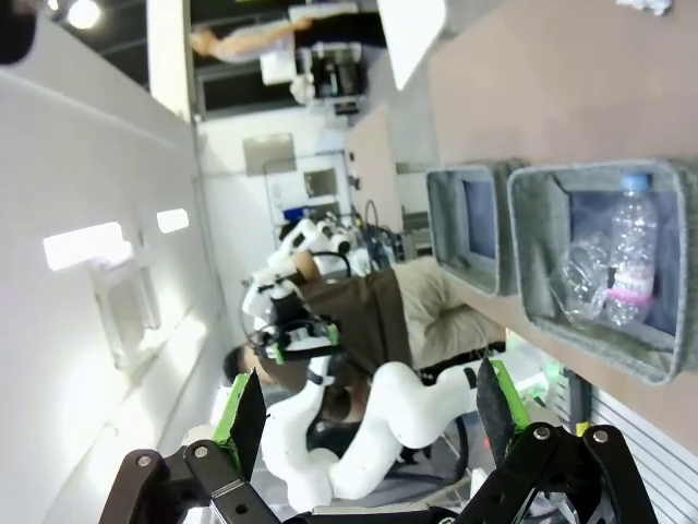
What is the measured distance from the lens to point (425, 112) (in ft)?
10.63

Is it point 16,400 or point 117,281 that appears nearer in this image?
point 16,400

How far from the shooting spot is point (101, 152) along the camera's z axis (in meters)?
2.59

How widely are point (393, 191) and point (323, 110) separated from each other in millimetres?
4718

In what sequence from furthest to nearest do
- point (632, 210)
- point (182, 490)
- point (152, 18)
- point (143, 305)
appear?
point (152, 18) > point (143, 305) > point (632, 210) > point (182, 490)

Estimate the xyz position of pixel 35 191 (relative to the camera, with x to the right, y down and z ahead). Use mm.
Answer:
(-1673, -435, 1657)

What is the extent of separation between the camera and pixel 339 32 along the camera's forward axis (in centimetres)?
279.2

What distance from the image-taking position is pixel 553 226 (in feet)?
1.73

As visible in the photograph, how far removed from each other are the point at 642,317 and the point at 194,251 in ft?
16.53

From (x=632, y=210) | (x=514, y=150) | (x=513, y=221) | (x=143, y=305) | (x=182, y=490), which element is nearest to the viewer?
(x=182, y=490)

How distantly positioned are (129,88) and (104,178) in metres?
1.27

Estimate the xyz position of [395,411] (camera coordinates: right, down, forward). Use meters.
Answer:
(0.102, 0.289, 0.801)

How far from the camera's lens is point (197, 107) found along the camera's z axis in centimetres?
571.4

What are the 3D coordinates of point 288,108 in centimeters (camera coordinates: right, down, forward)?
(-91.7, -259.3, 594.5)

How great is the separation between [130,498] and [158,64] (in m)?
6.61

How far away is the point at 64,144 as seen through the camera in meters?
2.01

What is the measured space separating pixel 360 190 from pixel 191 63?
15.564 feet

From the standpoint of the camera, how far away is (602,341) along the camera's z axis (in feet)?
1.35

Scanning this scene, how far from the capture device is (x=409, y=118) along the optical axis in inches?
143.45

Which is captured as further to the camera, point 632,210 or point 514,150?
point 514,150

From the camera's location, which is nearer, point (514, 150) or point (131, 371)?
point (514, 150)

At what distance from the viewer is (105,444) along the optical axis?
186.7 cm

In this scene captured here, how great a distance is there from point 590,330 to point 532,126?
0.32m
